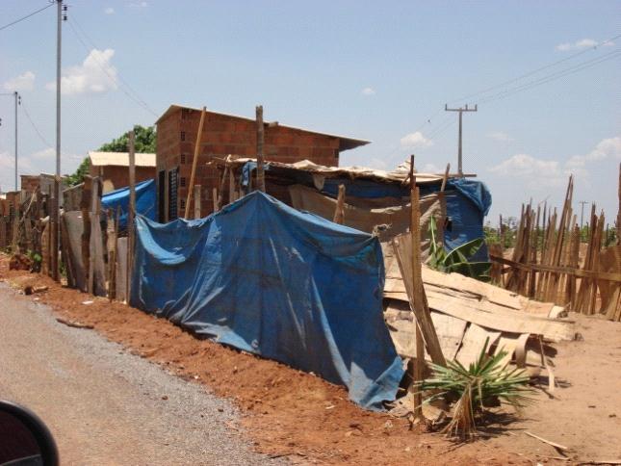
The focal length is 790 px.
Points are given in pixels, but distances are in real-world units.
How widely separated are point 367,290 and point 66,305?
31.5ft

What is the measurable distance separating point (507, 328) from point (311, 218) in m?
2.57

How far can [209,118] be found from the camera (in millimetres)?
16781

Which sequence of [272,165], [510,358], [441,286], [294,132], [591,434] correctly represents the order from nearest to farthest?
1. [591,434]
2. [510,358]
3. [441,286]
4. [272,165]
5. [294,132]

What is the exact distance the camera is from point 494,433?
21.6 ft

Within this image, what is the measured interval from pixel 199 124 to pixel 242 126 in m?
1.01

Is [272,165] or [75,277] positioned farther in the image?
[75,277]

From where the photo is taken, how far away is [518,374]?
7.31m

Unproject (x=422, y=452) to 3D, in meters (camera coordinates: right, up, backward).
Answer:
(0.89, -1.75, -6.32)

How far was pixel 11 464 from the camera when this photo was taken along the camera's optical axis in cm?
247

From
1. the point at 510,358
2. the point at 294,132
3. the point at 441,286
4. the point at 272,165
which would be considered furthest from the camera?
the point at 294,132

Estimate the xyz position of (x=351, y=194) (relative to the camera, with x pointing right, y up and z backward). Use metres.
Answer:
(0.76, 0.70, -14.48)

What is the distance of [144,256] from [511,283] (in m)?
7.02

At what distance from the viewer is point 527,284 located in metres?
15.0

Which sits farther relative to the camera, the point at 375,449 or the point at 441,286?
the point at 441,286

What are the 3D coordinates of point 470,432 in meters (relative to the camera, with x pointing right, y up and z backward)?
(1.33, -1.67, -6.60)

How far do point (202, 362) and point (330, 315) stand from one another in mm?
2458

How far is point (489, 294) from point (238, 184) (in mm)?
6272

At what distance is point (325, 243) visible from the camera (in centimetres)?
882

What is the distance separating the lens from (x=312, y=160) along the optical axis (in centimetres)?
1738

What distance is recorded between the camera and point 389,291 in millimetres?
9070

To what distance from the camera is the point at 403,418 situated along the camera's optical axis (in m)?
7.26

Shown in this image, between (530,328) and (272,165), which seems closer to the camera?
(530,328)
